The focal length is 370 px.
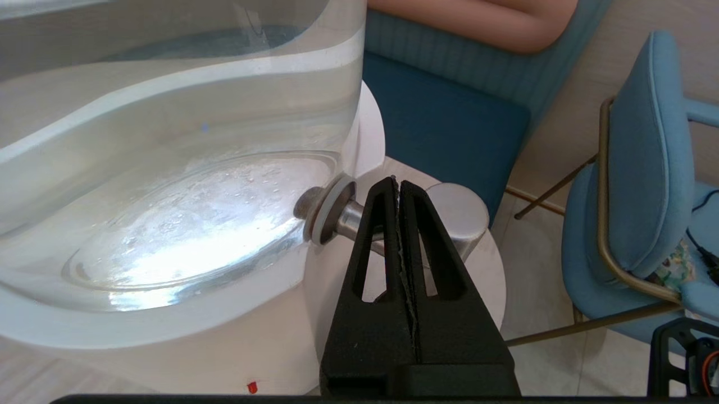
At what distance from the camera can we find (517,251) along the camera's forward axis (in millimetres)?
1292

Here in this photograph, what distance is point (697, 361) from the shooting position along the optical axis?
396mm

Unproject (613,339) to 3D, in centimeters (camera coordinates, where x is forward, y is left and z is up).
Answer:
(113.5, -78.9, -40.9)

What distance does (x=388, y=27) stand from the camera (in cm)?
106.1

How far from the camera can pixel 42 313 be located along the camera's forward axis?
0.131m

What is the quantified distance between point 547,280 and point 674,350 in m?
0.860

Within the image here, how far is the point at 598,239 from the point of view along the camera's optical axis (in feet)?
2.179

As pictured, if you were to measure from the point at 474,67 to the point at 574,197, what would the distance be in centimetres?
45.7

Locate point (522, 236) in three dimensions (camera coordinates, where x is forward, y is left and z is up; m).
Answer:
(1.325, -0.590, -0.102)

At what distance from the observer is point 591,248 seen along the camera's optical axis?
30.78 inches

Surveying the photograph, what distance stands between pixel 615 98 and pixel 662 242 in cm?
44.8

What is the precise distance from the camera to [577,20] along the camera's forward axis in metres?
0.861

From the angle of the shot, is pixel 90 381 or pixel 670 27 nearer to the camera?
pixel 90 381

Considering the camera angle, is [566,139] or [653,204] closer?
[653,204]

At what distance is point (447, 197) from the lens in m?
0.129

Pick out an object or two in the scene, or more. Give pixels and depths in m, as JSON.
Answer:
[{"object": "brushed-silver dispenser tap", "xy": [460, 210], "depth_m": 0.125}, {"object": "blue chair", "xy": [635, 169], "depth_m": 0.607}]

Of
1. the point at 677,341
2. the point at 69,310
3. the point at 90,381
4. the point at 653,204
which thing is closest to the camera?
the point at 69,310

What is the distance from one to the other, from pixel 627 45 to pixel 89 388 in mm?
1200
